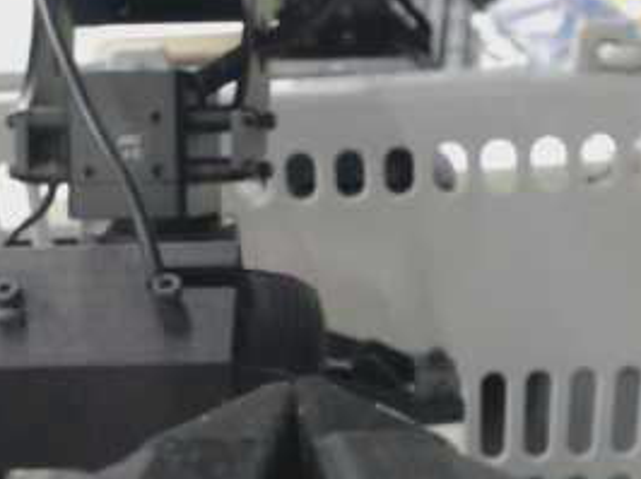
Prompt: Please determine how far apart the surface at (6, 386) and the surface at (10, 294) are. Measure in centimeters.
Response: 2.1 cm.

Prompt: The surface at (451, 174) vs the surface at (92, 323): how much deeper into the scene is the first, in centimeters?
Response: 14.6 cm.

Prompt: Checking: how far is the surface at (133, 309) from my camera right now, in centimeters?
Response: 33.2 cm.

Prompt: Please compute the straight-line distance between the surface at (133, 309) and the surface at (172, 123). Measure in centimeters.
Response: 4.7 cm.

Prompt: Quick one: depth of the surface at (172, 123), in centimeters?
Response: 35.4 cm.

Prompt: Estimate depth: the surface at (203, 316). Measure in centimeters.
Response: 32.8 cm.

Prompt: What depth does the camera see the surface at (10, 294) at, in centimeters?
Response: 33.3 cm.

